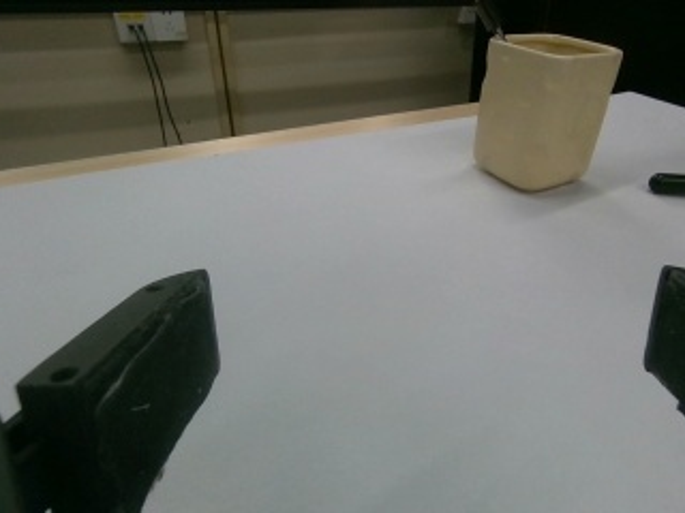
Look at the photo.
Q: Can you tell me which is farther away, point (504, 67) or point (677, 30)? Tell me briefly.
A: Of point (504, 67) and point (677, 30), the more distant from the viewpoint is point (677, 30).
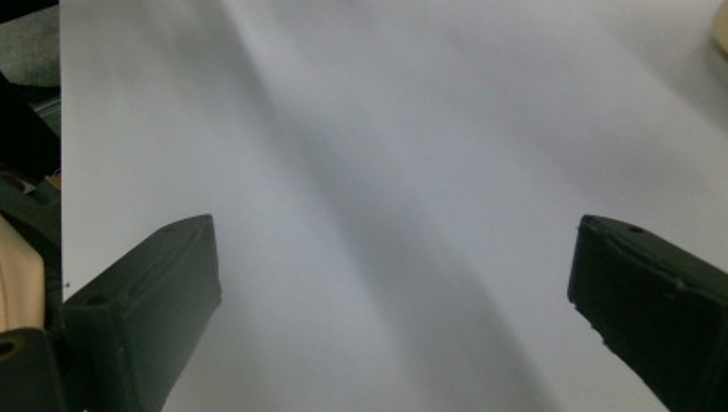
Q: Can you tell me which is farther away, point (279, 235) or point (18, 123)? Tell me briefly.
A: Of point (279, 235) and point (18, 123), the more distant from the viewpoint is point (18, 123).
